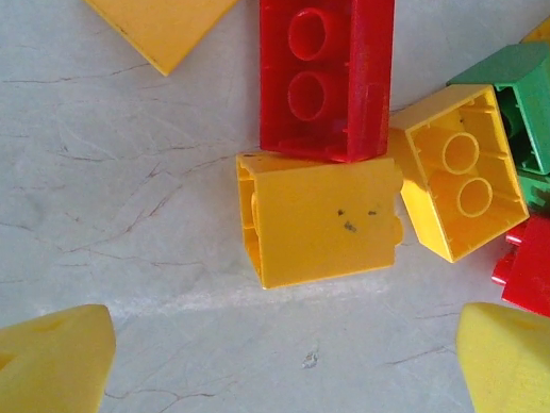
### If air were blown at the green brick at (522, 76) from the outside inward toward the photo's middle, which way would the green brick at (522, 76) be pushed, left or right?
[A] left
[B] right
A

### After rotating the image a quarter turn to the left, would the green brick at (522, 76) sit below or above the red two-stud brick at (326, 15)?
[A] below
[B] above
B

